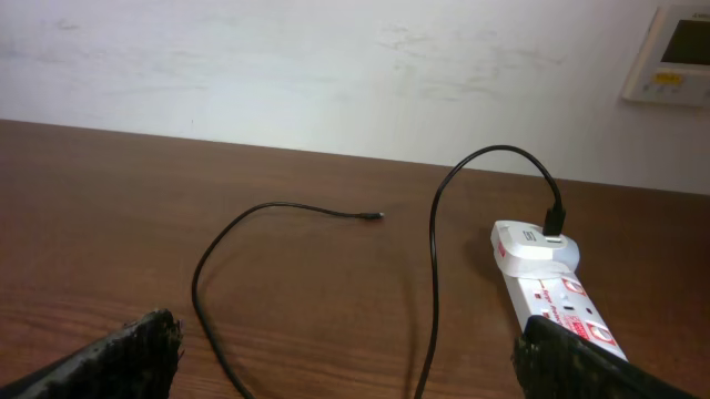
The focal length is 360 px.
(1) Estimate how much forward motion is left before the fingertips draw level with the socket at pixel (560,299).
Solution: 7.1 in
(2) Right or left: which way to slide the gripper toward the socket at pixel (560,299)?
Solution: right
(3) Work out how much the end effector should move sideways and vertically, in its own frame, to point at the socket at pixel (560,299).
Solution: 7.2 in to the right and 5.5 in down
